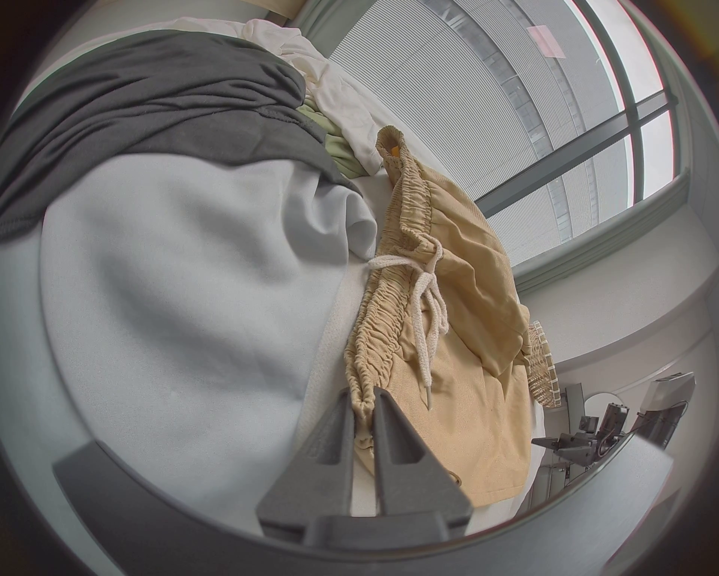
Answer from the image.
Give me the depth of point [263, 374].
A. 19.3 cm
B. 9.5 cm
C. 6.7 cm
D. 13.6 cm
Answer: C
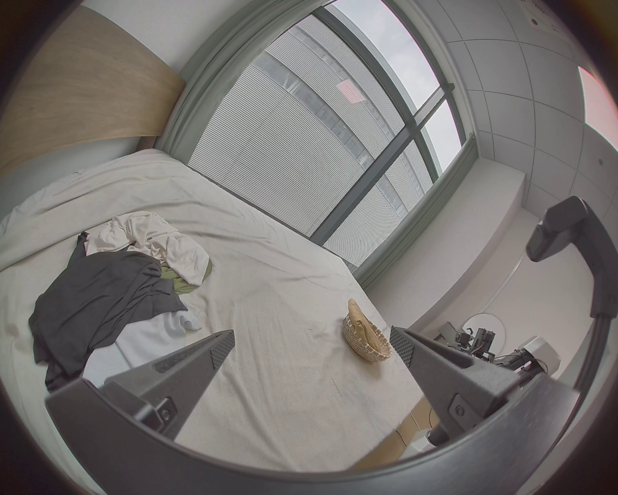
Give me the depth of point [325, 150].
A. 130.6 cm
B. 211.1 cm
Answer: A
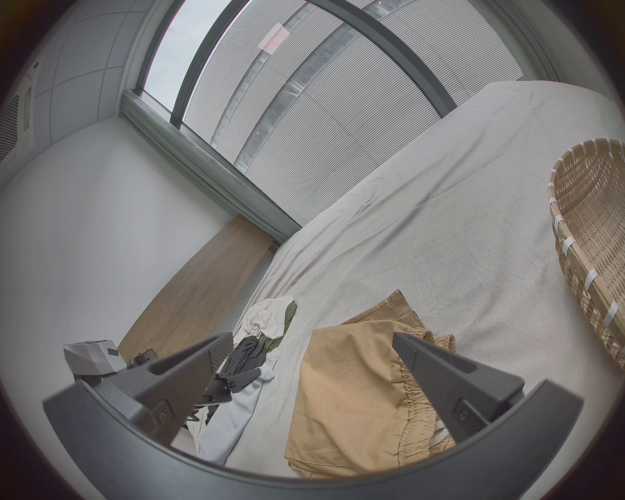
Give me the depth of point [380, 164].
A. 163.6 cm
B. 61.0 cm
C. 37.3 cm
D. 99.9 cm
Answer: D
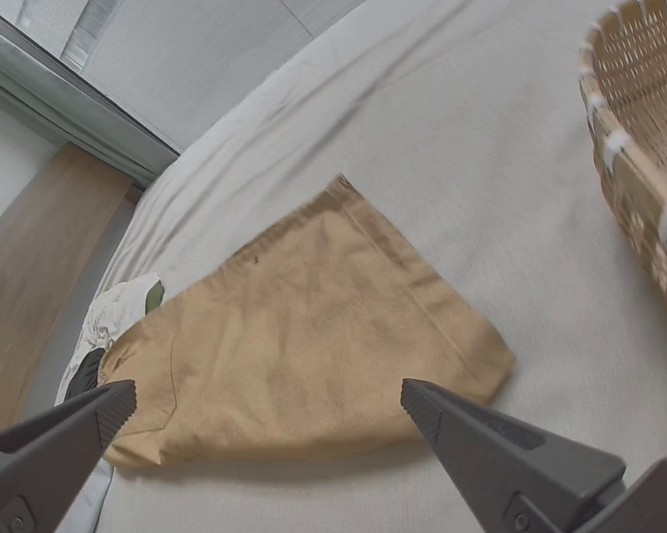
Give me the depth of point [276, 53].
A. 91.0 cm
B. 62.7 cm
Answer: A
